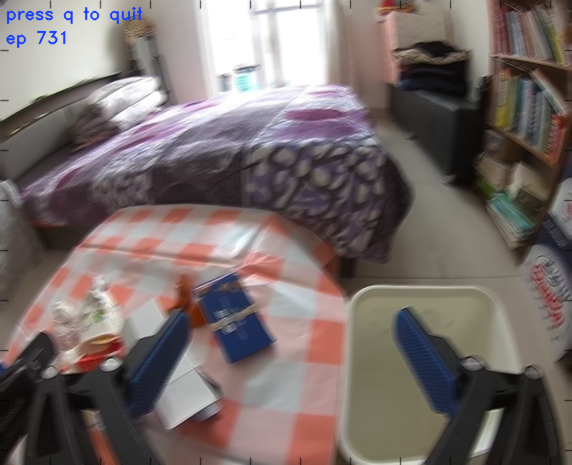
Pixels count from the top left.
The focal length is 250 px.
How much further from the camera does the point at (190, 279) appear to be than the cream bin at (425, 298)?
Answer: 5.0 cm
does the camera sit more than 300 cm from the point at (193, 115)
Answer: No
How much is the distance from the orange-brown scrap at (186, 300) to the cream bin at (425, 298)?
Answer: 31.2 cm
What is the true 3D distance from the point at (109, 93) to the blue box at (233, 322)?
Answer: 184.2 cm
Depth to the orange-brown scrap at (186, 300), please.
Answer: 29.7 cm
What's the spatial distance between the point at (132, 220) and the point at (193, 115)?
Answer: 79.8 cm
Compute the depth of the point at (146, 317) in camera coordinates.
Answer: 23.0 cm
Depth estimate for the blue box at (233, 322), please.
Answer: 25.3 cm
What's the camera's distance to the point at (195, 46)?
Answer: 194.5 cm
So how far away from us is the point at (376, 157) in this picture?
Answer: 46.5 cm
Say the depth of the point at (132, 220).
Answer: 50.5 cm
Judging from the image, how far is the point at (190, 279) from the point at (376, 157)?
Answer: 40.6 cm
